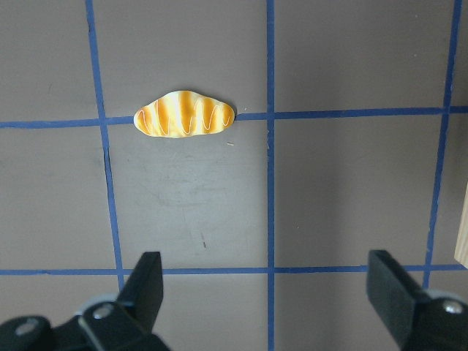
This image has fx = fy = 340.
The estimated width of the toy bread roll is 2.4 in.
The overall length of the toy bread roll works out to 5.2 in.
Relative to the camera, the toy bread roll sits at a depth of 17.8 in.
